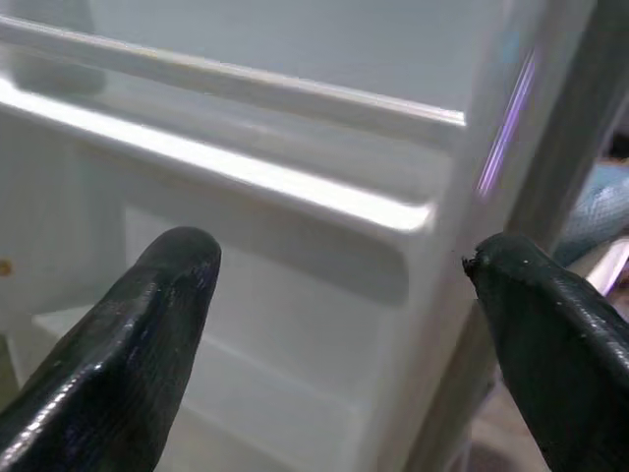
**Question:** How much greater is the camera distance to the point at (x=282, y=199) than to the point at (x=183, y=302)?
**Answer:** 11.1 cm.

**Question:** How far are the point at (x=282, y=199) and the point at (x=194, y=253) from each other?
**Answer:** 10.2 cm.

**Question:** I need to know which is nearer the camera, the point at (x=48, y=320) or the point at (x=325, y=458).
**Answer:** The point at (x=325, y=458).

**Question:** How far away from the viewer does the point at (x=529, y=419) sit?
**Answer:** 7.8 cm.

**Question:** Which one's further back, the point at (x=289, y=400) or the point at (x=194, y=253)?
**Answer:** The point at (x=289, y=400).

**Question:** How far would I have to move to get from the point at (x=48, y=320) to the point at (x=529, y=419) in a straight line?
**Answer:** 43.0 cm.

